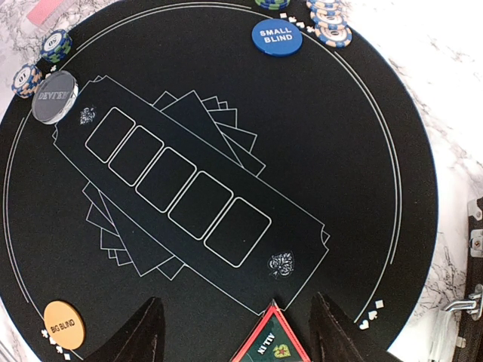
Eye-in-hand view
Query: Tell me where the triangle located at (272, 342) is, measured from the fingertips: x, y, z in centimeters, camera axes x right, y down, z forward.
Result: (2.8, 7.4, 7.8)
Query: I need the 3D location of the blue small-blind disc in the camera's coordinate frame (x right, y down, z forward). What is it in centimeters?
Result: (3.9, -13.6, 22.3)
